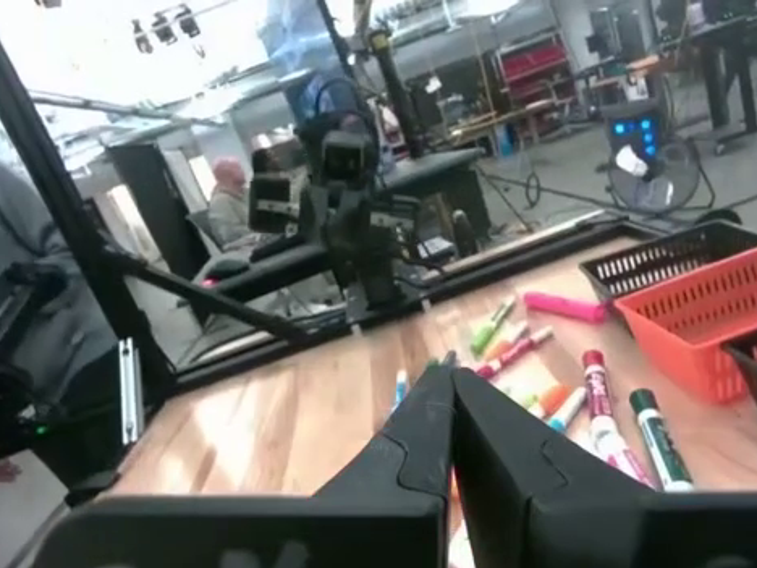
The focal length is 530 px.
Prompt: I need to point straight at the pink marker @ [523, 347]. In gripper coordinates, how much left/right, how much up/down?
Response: Right 11.7 cm, down 18.5 cm

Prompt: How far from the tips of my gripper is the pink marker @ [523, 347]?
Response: 44.7 cm

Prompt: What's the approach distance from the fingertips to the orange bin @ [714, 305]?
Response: 31.0 cm

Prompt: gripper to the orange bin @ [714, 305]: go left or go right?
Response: Right

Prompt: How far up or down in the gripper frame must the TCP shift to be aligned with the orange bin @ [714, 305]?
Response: Down 10.7 cm

